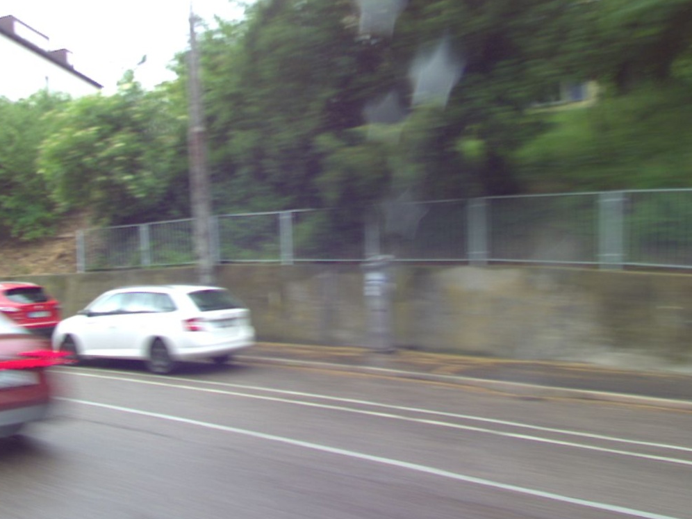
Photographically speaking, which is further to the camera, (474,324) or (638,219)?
(474,324)

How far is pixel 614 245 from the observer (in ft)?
40.0

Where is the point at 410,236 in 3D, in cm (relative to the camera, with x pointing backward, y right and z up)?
(-1494, 132, 46)

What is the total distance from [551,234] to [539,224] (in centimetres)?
56

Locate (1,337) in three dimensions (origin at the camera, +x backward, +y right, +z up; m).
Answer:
(-4.99, -2.63, -0.57)

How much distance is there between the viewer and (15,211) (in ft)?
72.5

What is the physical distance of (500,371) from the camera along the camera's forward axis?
10.7 meters

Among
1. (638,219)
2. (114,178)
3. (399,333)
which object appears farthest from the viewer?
(114,178)

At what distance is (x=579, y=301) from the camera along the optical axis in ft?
37.4

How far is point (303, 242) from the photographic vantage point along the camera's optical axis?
1653cm

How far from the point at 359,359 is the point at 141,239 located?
370 inches

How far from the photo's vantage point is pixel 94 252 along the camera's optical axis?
20459 mm

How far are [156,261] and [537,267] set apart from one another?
10736 millimetres

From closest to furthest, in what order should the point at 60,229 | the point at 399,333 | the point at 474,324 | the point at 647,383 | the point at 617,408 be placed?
the point at 617,408
the point at 647,383
the point at 474,324
the point at 399,333
the point at 60,229

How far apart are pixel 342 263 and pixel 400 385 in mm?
6151

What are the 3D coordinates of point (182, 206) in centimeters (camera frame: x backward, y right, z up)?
(-1930, -464, 148)

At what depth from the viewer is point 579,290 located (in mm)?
11389

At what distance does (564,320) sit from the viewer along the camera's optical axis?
1143cm

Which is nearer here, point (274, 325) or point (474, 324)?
point (474, 324)

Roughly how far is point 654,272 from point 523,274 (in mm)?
1988

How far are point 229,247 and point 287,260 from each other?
268 centimetres

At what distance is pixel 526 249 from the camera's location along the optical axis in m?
13.2

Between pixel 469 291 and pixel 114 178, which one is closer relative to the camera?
pixel 469 291
